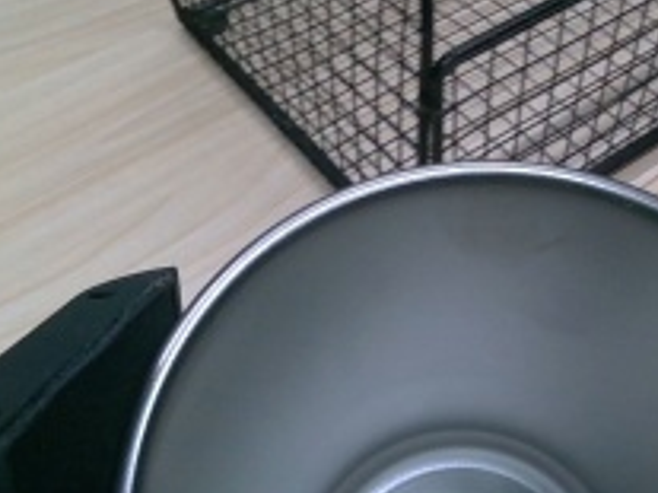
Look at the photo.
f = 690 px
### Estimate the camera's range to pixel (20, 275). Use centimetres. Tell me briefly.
About 27.4 cm.

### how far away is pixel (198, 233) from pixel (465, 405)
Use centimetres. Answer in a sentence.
It comes to 19.2 cm.

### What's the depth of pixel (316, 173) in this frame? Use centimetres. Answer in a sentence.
It's 28.9 cm away.

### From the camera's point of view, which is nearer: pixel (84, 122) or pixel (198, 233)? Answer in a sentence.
Pretty sure it's pixel (198, 233).

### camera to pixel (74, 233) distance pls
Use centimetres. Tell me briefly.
About 28.4 cm from the camera.

